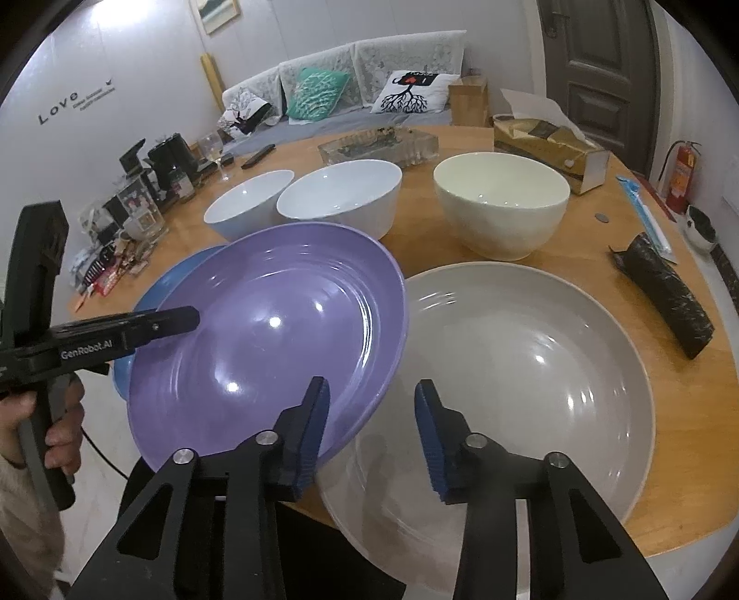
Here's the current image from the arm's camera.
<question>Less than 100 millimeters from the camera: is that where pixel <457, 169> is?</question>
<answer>no</answer>
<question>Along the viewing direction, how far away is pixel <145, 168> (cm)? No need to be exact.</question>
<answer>Estimated at 52 centimeters.</answer>
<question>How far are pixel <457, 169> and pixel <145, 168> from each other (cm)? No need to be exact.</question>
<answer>My estimate is 80 centimeters.</answer>
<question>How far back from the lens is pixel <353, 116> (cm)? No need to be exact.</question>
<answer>Estimated at 119 centimeters.</answer>
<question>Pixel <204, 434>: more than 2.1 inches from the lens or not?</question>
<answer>yes</answer>
